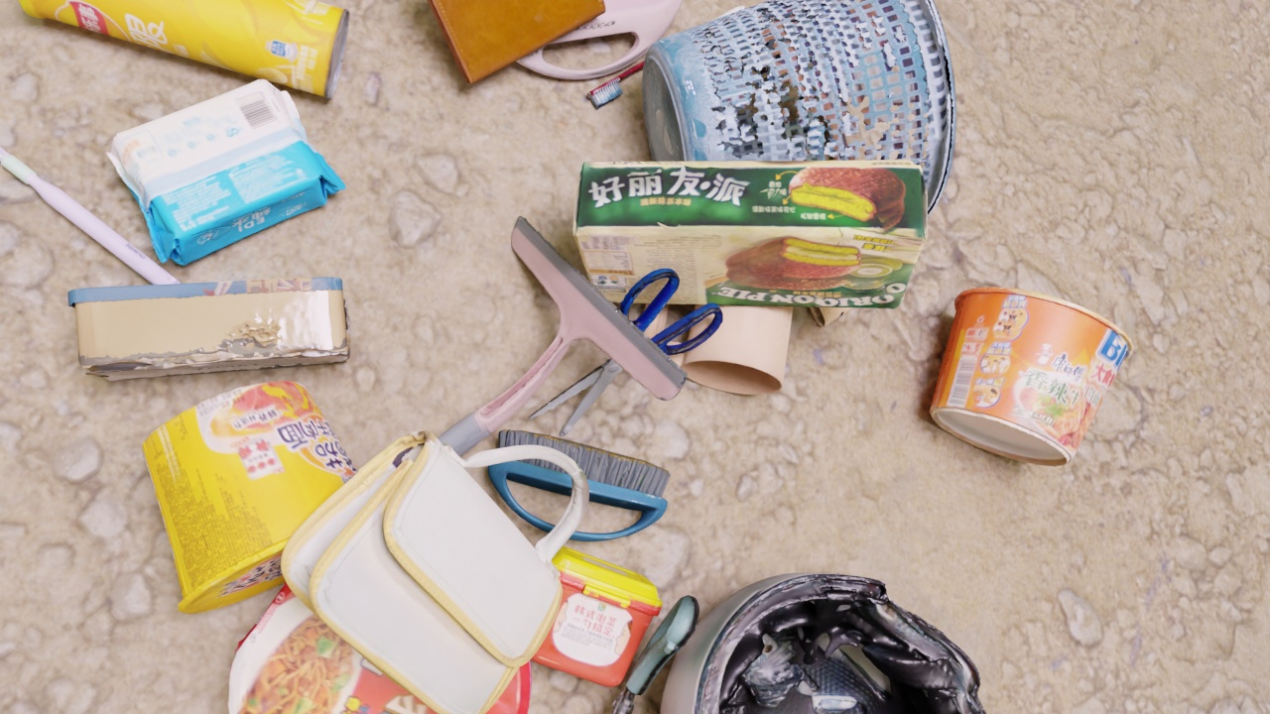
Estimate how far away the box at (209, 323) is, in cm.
62.6
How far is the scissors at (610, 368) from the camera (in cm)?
68.6
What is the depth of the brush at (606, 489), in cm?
69.6
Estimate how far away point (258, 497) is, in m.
0.545
